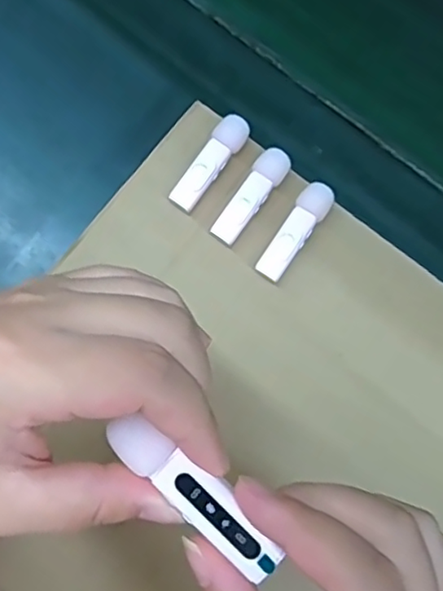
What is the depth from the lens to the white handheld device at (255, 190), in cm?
37.2
